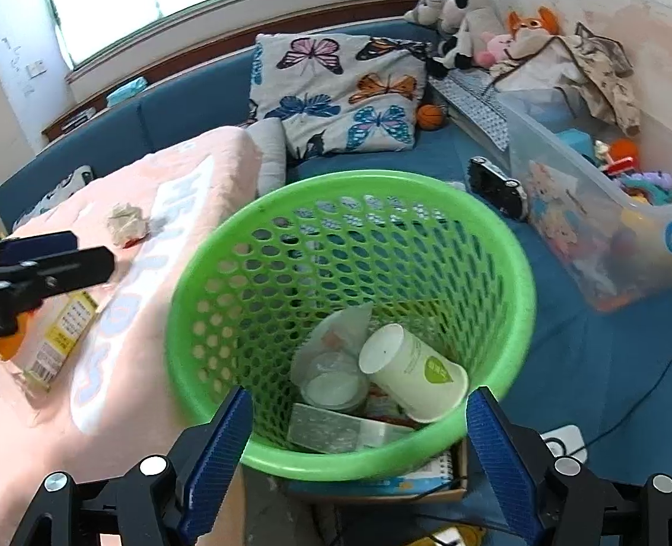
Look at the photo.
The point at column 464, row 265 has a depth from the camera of 12 in.
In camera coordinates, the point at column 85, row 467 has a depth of 8 in.
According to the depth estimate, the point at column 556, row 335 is 19 in from the camera.
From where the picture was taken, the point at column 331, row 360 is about 15 in away.
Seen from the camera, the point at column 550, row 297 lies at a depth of 21 in.
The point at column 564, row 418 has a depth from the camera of 16 in.
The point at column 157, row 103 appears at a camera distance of 46 in.
